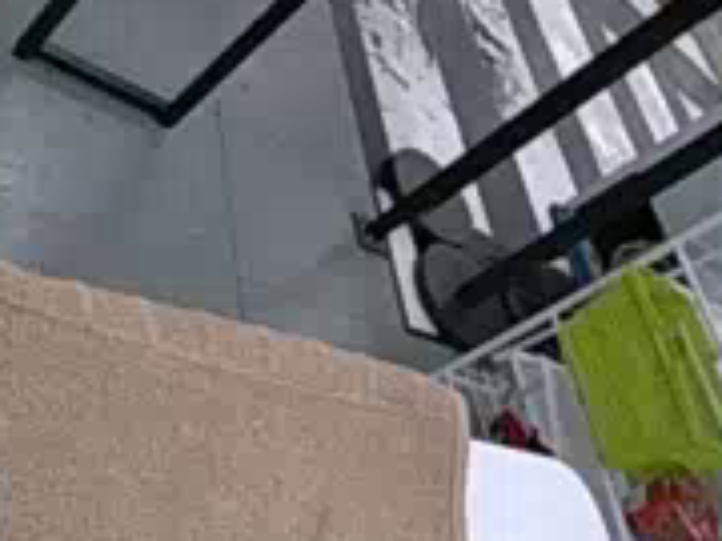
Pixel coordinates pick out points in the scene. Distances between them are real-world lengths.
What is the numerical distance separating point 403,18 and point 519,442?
167.5 cm

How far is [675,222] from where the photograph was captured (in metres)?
2.39

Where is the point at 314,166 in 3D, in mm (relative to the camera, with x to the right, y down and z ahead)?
(-110, -249, 2062)

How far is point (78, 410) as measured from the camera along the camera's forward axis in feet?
1.02

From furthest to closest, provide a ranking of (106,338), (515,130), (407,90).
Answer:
(407,90), (515,130), (106,338)

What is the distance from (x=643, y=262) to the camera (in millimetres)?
1565

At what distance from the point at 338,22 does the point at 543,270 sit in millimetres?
942

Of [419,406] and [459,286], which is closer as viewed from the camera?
[419,406]

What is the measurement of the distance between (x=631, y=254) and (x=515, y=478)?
211.0 centimetres

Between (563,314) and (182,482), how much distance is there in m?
1.43

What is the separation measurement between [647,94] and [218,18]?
3396 mm

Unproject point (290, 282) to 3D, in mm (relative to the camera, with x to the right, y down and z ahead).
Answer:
(-144, 23, 1780)

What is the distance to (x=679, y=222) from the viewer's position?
93.67 inches

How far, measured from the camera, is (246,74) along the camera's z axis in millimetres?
2050

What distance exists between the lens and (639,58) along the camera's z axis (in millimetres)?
1717

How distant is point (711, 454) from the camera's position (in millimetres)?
1437

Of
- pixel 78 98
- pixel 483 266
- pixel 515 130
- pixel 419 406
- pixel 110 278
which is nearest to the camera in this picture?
pixel 419 406

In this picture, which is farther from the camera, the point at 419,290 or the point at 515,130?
the point at 419,290

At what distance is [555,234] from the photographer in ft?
6.68

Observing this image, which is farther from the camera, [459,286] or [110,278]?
[459,286]

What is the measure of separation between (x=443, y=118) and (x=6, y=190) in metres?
1.63

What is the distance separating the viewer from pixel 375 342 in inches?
74.20

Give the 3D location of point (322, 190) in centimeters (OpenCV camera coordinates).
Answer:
(-9.0, -19.0, 203.7)
